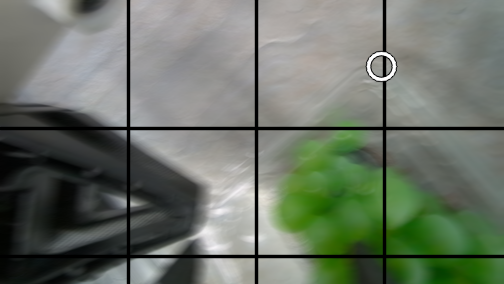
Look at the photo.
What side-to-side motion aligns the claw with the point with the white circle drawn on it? right by 2.7 inches
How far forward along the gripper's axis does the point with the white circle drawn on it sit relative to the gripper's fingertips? roughly 4.1 inches
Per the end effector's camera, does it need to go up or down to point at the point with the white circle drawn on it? up
